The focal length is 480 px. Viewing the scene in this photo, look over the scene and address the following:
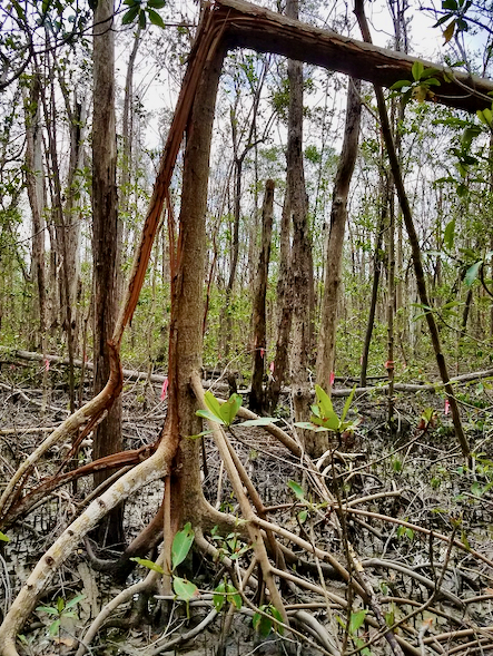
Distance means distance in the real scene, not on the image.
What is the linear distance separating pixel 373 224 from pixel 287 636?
5787mm

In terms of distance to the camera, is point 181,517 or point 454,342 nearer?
point 181,517

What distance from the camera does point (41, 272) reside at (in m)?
6.01

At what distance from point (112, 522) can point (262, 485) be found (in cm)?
150

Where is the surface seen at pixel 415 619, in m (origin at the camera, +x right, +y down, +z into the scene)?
(0.81, 1.40, 2.33)

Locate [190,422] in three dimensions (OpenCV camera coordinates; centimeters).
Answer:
(-26, 45, 229)

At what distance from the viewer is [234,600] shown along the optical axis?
1680 mm

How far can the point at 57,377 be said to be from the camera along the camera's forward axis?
257 inches

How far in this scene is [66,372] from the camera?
634 centimetres

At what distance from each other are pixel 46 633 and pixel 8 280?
762cm

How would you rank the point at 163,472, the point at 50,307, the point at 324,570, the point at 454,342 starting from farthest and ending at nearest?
the point at 50,307, the point at 454,342, the point at 324,570, the point at 163,472

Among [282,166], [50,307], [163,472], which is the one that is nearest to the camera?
[163,472]

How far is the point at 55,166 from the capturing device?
3012 mm

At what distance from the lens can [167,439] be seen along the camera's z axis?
2.25 metres

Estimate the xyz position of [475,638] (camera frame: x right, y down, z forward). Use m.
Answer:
(1.00, 1.36, 2.12)

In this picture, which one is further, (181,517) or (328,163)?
(328,163)

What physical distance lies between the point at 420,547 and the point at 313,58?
116 inches

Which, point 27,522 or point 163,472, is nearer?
point 163,472

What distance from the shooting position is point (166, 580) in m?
2.20

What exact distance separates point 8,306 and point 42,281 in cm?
527

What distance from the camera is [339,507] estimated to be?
1363mm

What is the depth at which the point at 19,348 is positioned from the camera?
6.93m

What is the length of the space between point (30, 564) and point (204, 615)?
1.18m
